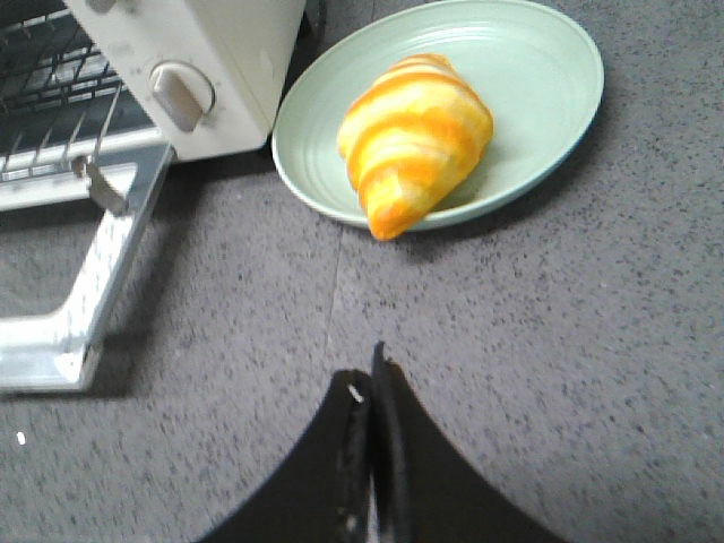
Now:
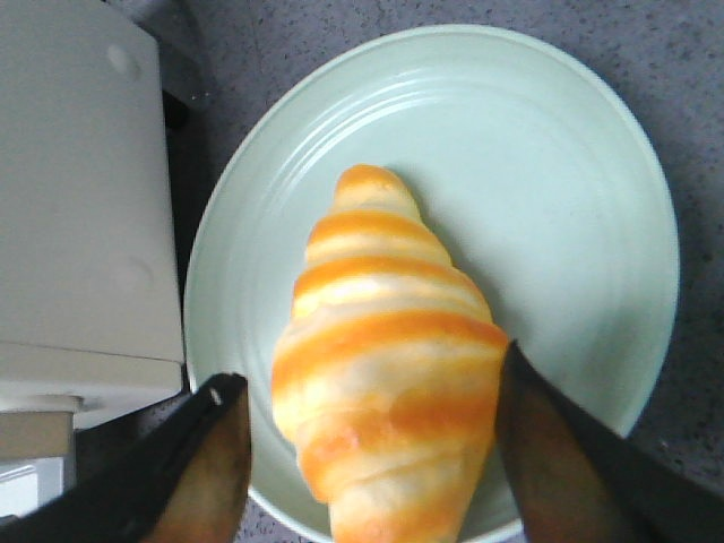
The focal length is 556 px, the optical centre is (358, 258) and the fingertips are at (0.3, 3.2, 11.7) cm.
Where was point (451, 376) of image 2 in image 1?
[460, 112]
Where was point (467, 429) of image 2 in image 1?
[458, 145]
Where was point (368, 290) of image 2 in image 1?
[427, 67]
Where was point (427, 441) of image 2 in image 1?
[436, 136]
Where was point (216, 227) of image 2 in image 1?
[321, 71]
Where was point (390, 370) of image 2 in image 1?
[430, 93]
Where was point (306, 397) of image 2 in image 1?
[372, 107]
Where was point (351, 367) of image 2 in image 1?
[408, 87]
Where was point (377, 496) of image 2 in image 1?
[399, 151]
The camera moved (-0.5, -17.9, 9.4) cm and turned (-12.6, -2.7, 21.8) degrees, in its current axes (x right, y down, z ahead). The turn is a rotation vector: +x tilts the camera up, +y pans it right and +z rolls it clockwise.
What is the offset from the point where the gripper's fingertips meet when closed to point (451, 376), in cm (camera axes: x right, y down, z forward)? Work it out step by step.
Same point in image 1: (460, 112)
Lens distortion: small
Without the rotation = (460, 112) rotated by (12.6, 2.7, -21.8) degrees = (405, -65)
Shift in y = -65 - 376 = -441 px
Pixels from centre = -65 - 258 = -323 px
Depth = (focal length × move down - pixels from centre × move ahead) / shift = (556 × (-17.9) - (-323) × 9.4) / (-441) = (-9952.4 - (-3036.2)) / (-441) = -6916.2 / (-441) = 15.7 cm
Right of the camera = (x - centre x) × depth / focal length = (451 - 358) × 15.7 / 556 = 2.6 cm
Down from the camera = (y - centre y) × depth / focal length = (376 - 258) × 15.7 / 556 = 3.3 cm
From the fingertips = (right, down, depth) - fingertips = (2.6, 3.3, 15.7) - (0.3, 3.2, 11.7) = (2.3, 0.1, 4.0) cm
Would the fingertips close on that exact spot? no
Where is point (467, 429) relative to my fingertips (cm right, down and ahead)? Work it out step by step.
Same point in image 1: (458, 145)
Lens distortion: small
Without the rotation = (458, 145) rotated by (12.6, 2.7, -21.8) degrees = (416, -27)
Shift in y = -27 - 429 = -456 px
Pixels from centre = -27 - 258 = -285 px
Depth = (focal length × move down - pixels from centre × move ahead) / shift = (556 × (-17.9) - (-285) × 9.4) / (-456) = (-9952.4 - (-2679)) / (-456) = -7273.4 / (-456) = 16.0 cm
Right of the camera = (x - centre x) × depth / focal length = (467 - 358) × 16.0 / 556 = 3.1 cm
Down from the camera = (y - centre y) × depth / focal length = (429 - 258) × 16.0 / 556 = 4.9 cm
From the fingertips = (right, down, depth) - fingertips = (3.1, 4.9, 16.0) - (0.3, 3.2, 11.7) = (2.8, 1.7, 4.3) cm
Would the fingertips close on that exact spot? no
